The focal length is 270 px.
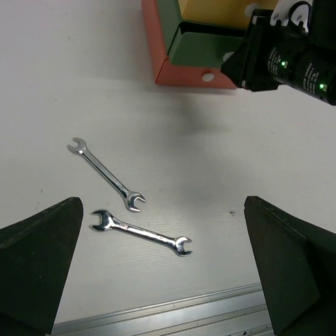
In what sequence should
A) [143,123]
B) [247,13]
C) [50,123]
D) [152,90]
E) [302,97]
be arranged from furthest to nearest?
[302,97], [152,90], [143,123], [50,123], [247,13]

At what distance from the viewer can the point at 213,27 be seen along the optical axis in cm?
40.3

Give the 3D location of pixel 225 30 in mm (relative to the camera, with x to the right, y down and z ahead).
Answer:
(87, -208, 410)

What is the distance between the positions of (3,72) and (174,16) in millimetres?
280

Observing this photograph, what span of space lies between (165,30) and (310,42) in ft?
0.76

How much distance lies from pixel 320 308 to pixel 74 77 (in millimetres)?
482

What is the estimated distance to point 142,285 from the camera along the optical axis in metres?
0.38

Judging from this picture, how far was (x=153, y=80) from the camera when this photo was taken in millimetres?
512

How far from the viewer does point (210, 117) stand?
0.52m

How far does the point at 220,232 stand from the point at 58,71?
378 millimetres

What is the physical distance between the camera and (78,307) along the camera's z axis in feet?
1.13

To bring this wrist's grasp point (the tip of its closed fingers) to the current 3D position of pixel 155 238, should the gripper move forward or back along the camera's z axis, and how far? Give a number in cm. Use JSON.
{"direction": "forward", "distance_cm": 25.4}

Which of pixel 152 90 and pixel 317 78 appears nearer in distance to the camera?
pixel 317 78

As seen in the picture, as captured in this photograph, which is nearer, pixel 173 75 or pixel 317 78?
pixel 317 78

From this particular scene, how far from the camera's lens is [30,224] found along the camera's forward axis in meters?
0.10

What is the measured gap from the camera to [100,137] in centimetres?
43.9

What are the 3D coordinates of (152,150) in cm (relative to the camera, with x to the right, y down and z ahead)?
(-2.6, -2.8, 45.8)

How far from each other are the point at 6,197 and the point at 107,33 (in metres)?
0.35

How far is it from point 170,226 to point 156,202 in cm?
4.3

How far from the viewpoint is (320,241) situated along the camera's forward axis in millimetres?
81

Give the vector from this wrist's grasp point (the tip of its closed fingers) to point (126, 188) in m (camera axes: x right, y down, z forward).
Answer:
(-0.060, 0.012, 0.272)

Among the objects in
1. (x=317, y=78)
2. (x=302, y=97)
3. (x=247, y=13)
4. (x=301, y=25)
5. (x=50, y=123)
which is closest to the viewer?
(x=317, y=78)

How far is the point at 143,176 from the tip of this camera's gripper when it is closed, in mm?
289

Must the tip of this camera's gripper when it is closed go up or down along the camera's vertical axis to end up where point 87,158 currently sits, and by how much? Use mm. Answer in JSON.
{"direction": "up", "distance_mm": 33}

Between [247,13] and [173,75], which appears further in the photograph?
[173,75]

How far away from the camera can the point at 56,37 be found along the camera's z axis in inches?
19.14

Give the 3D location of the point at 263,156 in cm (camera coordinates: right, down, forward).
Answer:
(18.4, -2.2, 52.3)
